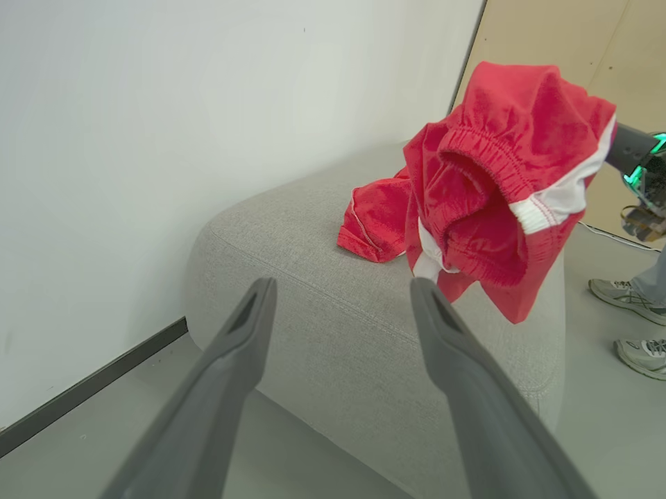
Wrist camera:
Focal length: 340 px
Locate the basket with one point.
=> Not visible.
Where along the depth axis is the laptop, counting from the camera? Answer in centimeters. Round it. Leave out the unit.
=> Can't see any laptop.
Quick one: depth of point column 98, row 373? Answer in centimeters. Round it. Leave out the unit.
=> 60
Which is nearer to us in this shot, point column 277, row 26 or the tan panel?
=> point column 277, row 26
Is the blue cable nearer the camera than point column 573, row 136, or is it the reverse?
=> Not visible.
